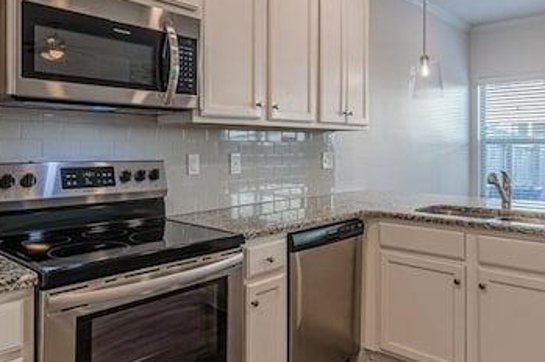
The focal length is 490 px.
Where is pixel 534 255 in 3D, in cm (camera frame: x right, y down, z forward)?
(115, 32, 213)

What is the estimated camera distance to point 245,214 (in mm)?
2585

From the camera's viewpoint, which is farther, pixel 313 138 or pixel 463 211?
pixel 313 138

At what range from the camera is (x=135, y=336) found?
1.68 m

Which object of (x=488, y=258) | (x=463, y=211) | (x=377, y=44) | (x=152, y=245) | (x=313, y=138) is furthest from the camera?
(x=377, y=44)

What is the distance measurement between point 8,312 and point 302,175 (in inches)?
84.3

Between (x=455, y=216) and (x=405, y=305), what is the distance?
0.56 m

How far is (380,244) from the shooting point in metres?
2.71

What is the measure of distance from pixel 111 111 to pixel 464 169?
4.46 meters

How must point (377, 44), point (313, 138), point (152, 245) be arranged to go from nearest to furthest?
point (152, 245)
point (313, 138)
point (377, 44)

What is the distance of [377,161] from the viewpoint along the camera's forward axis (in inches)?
160

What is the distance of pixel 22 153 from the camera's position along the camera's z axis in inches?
77.4

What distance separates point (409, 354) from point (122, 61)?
2026 millimetres

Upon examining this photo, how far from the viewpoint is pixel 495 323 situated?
2.29 m

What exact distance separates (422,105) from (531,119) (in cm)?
146

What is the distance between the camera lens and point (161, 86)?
6.59 ft

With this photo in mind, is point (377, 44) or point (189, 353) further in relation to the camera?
point (377, 44)

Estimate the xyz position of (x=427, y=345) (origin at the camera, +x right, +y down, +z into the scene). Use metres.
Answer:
(0.80, 0.84, 2.56)

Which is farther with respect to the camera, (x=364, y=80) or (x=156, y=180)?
(x=364, y=80)

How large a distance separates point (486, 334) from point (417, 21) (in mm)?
3160

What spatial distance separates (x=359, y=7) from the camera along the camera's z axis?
3.17 metres

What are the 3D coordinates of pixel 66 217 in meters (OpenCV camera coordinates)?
(-0.83, 0.14, 2.04)

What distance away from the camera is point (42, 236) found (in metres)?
1.93
